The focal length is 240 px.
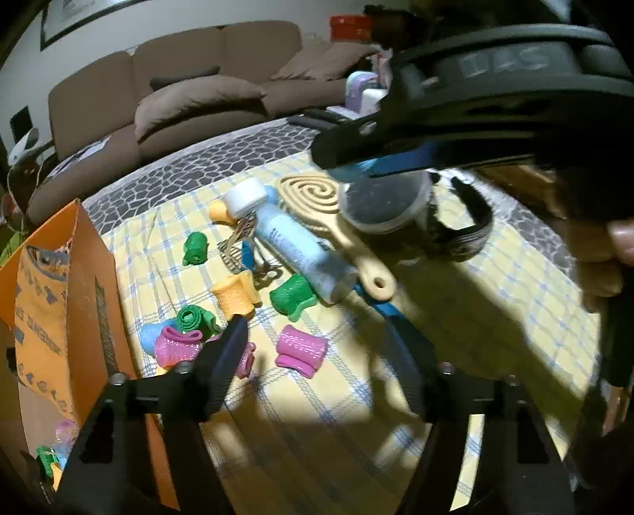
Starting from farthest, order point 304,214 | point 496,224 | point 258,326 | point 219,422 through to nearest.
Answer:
point 496,224
point 304,214
point 258,326
point 219,422

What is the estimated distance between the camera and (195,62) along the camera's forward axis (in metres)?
0.962

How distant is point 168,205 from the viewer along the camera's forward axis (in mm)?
296

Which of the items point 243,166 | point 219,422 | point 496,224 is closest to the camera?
point 219,422

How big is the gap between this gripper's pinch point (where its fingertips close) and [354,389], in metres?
0.063

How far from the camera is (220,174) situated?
0.354 m

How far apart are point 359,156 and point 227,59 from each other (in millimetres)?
1604

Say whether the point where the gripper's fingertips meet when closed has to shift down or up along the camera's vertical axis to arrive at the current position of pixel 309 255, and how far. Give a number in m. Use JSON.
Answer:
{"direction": "up", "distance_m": 0.035}

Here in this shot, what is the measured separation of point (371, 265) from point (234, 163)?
12.09 inches

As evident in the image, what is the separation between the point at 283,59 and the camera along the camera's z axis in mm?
1252

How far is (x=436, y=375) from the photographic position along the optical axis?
0.069 metres

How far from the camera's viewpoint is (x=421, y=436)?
0.385ft

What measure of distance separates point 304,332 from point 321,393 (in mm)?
44

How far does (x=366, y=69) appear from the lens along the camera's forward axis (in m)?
1.203

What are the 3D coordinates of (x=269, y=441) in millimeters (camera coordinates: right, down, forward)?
(-28, 116, 119)

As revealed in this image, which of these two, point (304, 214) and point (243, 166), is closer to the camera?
point (304, 214)

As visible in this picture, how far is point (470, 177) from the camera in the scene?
14.03 inches

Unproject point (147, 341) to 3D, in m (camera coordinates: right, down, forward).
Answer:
(-0.122, 0.063, 0.141)

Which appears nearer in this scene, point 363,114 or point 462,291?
point 462,291

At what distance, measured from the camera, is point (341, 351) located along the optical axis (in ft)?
0.540

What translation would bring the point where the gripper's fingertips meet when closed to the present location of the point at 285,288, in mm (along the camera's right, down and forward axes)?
(-22, -10, 55)

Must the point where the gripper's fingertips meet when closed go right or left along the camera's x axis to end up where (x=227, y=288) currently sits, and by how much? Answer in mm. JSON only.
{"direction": "left", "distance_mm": 63}

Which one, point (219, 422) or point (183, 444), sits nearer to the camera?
point (183, 444)

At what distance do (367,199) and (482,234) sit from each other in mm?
127

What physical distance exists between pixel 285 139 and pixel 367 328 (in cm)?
40.8

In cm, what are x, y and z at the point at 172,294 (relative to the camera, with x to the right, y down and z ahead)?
(-13.0, 3.5, 19.6)

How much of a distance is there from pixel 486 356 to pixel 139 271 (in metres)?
0.337
